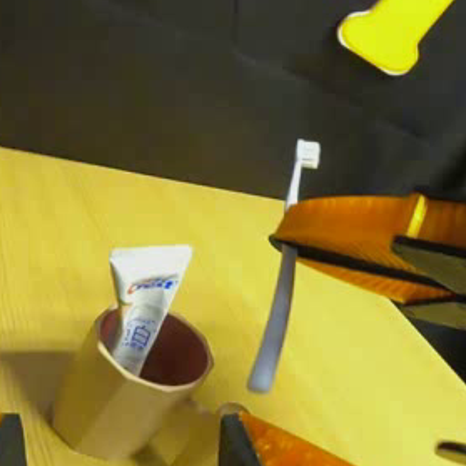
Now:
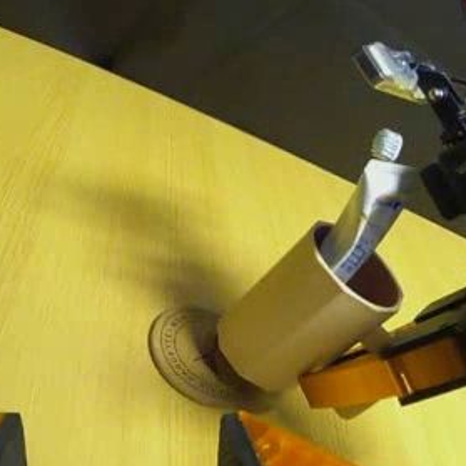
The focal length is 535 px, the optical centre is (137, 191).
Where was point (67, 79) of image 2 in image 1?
out of view
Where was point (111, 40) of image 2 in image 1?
out of view
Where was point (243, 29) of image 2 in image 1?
out of view
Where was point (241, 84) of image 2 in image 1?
out of view
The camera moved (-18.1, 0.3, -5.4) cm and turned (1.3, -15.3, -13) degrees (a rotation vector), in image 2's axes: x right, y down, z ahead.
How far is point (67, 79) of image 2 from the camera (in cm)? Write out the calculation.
In image 1: out of view, so can't triangulate
Estimated depth ≈ 59.9 cm
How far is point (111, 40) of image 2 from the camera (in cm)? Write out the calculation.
In image 1: out of view, so can't triangulate
Estimated depth ≈ 63.3 cm
